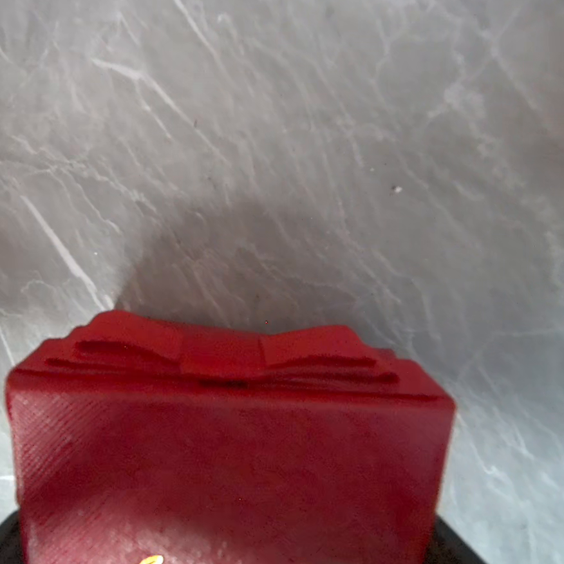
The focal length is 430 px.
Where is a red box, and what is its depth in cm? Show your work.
Position in the image: (228, 464)
Opposite edges: (17, 496), (437, 496)
Span in the image = 437 - 17 = 420 px
Actual span ~ 8.0 cm
Distance from the camera = focal length * actual span / span in the image = 430 * 8.0 / 420 = 8.2 cm
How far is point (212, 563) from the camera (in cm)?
8.7
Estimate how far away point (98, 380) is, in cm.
8.2
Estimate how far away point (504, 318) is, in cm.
11.5
